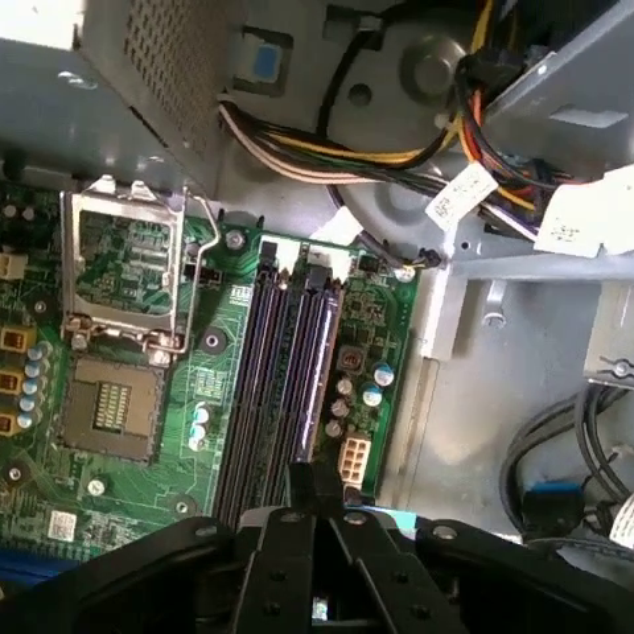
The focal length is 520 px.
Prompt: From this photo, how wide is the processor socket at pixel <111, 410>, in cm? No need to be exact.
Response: Around 4 centimeters, I'd say.

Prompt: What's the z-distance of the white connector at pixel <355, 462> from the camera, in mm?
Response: Somewhere near 218 millimeters.

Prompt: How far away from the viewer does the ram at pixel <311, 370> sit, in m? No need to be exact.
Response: Looks like 0.22 meters.

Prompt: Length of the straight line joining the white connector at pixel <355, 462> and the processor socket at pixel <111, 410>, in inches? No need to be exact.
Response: Just about 4 inches.

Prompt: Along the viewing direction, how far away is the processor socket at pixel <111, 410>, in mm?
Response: It's about 225 millimeters away.

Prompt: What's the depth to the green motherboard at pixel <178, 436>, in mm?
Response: 227 millimeters, roughly.

